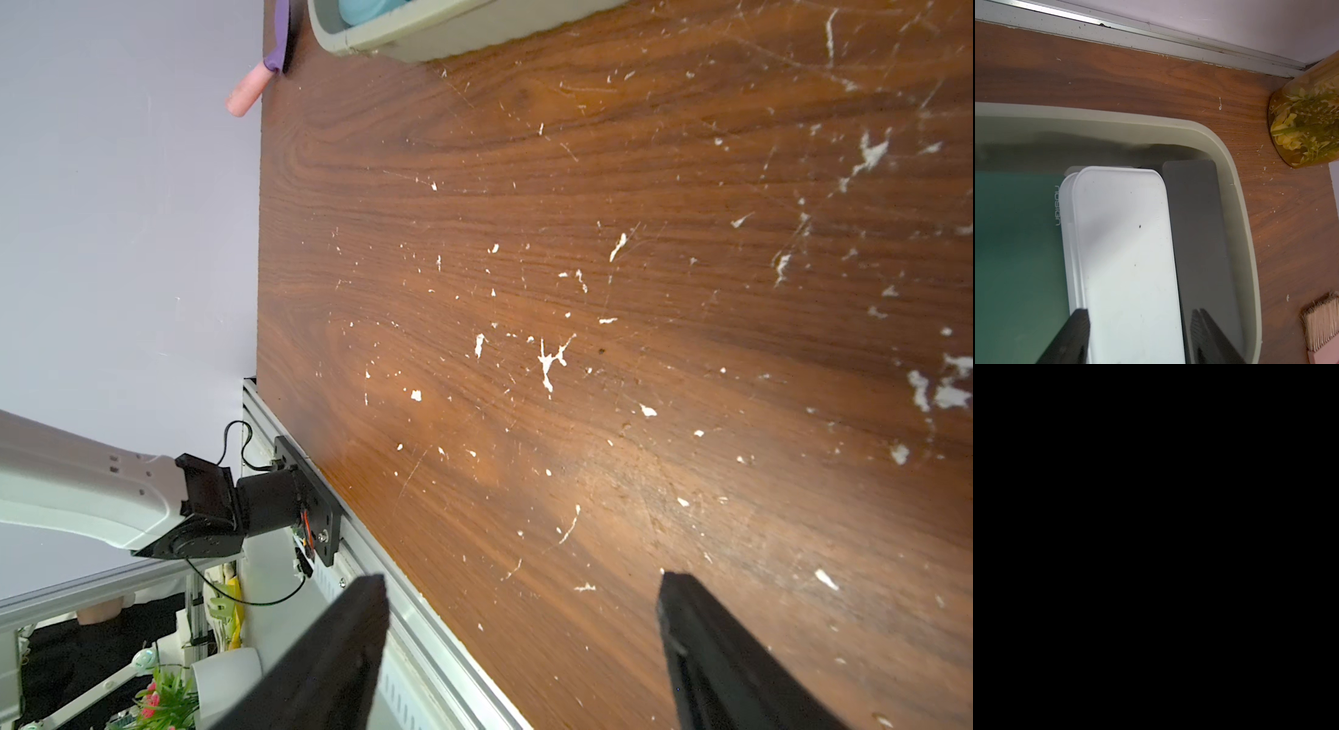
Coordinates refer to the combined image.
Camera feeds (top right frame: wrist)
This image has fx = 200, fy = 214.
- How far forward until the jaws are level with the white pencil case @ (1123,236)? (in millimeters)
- Still 63 millimeters.
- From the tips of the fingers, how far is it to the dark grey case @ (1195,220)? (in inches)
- roughly 4.6 inches
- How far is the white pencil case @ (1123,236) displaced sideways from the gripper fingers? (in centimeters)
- 1.3 centimeters to the left.
